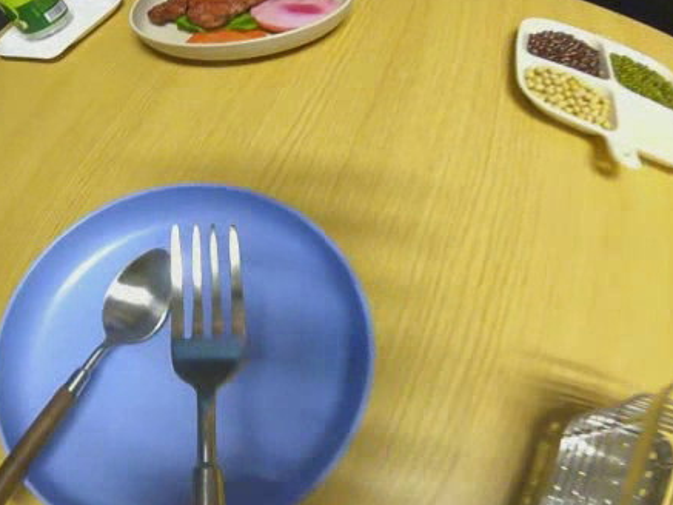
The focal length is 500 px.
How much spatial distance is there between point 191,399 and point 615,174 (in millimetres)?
309

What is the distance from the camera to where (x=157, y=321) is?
24.4 cm

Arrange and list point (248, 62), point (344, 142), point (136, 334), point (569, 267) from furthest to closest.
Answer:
point (248, 62)
point (344, 142)
point (569, 267)
point (136, 334)

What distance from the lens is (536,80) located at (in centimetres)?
33.3

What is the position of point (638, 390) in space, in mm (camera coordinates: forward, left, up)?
(226, -167, -71)

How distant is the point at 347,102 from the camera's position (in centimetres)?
33.9

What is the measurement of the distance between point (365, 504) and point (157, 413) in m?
0.113

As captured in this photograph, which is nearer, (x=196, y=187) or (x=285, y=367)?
(x=285, y=367)

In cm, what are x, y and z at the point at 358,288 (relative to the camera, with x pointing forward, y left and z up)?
(23.6, -1.0, -1.9)

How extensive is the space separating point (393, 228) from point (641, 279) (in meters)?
0.154

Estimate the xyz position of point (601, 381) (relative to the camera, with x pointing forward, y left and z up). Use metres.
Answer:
(0.230, -0.142, -0.066)

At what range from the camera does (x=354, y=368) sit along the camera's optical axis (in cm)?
22.3

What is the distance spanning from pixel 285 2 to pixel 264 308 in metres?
0.331

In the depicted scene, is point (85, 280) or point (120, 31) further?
point (120, 31)

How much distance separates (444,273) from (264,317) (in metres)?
0.099

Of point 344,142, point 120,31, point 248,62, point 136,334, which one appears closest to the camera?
point 136,334

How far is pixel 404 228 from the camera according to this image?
0.281 metres

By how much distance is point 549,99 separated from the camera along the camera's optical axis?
32.1 cm

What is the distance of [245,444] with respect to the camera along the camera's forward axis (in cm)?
21.2

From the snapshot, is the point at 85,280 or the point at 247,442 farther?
the point at 85,280

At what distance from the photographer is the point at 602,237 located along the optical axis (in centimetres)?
27.5

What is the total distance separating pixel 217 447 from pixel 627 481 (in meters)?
0.178

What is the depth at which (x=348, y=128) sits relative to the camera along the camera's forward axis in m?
0.324
